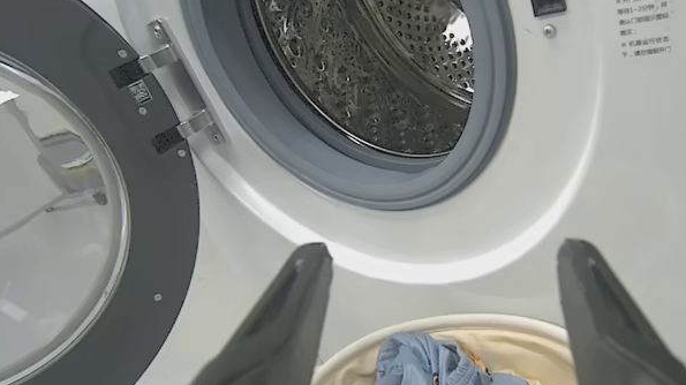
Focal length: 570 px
Measured from the camera, the white washing machine @ (x=634, y=142) is 0.363 m away.
The surface at (x=668, y=315) is at a depth of 0.426 m.
By my estimate, the surface at (x=231, y=193) is 0.700 m from the camera.
Comparing the surface at (x=564, y=150) and the surface at (x=387, y=323), the more distant object is the surface at (x=387, y=323).
The depth at the surface at (x=302, y=99) is 0.652 m.
The z-distance from the camera to the surface at (x=0, y=304) is 0.535 m.
